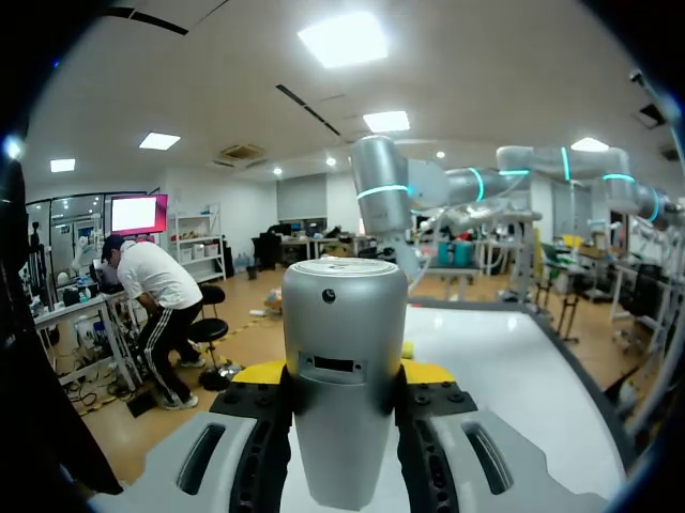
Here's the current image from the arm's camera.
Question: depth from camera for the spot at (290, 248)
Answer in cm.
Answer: 552.7 centimetres

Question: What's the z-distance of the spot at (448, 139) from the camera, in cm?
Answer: 326.4 centimetres

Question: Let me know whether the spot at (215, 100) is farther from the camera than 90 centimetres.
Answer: Yes

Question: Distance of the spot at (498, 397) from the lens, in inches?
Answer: 10.9 inches

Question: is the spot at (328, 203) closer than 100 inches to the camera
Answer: No

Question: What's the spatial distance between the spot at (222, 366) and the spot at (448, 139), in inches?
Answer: 175.8 inches

